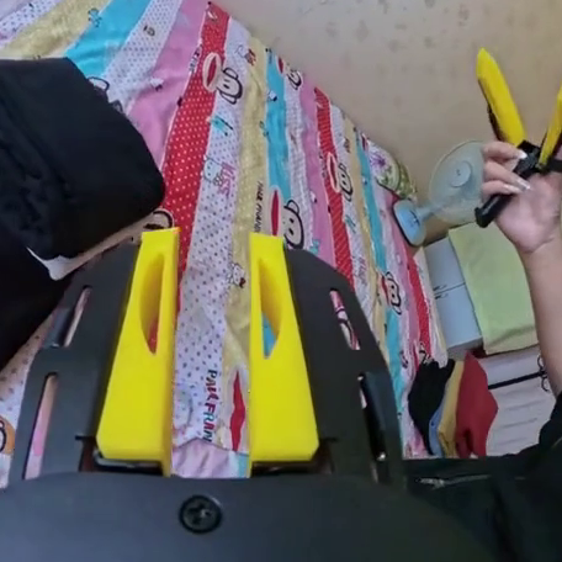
Operator: Does the point at (33, 328) or the point at (318, 61) sit farther from the camera?
[1] the point at (33, 328)
[2] the point at (318, 61)
Robot: [2]
Operator: Does the point at (216, 407) or the point at (457, 444) sit farther from the camera?
[1] the point at (457, 444)
[2] the point at (216, 407)
Robot: [1]
Operator: Does the point at (470, 49) or the point at (118, 63) sit farther from the camera?
[1] the point at (470, 49)
[2] the point at (118, 63)
Robot: [1]
